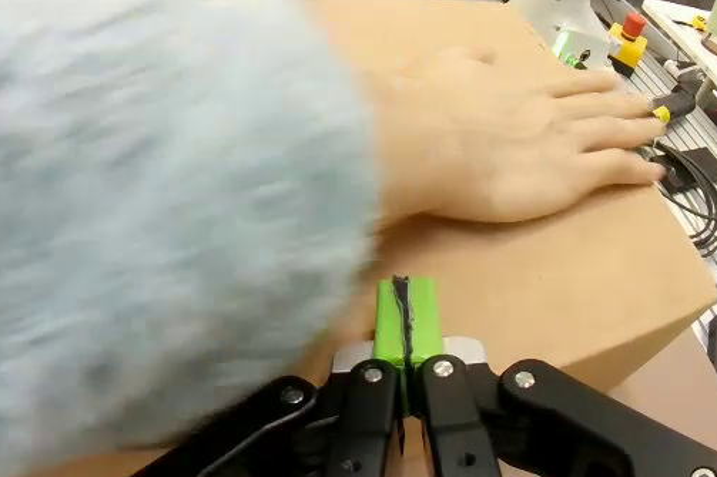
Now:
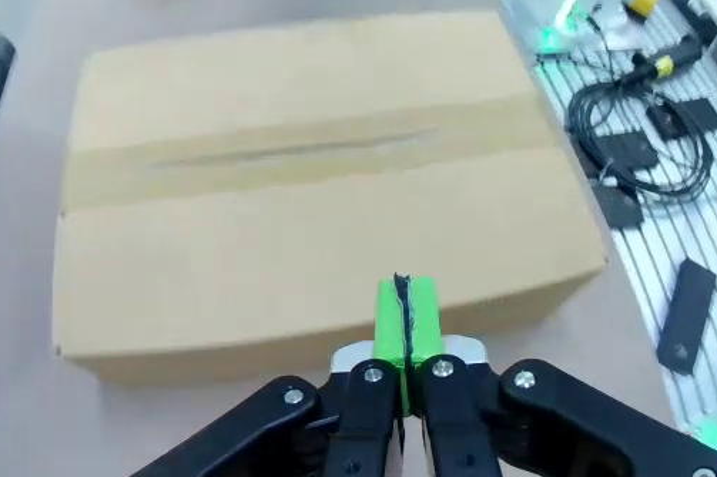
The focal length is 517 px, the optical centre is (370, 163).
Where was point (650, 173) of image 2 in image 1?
hidden
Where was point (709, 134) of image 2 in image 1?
[714, 185]
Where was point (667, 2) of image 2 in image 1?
[650, 58]
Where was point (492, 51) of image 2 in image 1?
[517, 39]
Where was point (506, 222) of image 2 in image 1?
[583, 239]
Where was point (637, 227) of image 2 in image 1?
hidden
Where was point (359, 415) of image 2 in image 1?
on the gripper
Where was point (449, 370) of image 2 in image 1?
on the gripper
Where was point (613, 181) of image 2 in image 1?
hidden
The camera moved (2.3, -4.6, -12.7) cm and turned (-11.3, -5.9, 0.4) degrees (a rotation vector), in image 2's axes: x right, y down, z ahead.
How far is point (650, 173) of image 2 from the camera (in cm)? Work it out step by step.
In image 1: hidden, so can't triangulate
Depth: about 65.7 cm
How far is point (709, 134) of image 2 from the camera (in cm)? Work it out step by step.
In image 1: (714, 185)
Lens distortion: too large to triangulate
Depth: about 71.1 cm
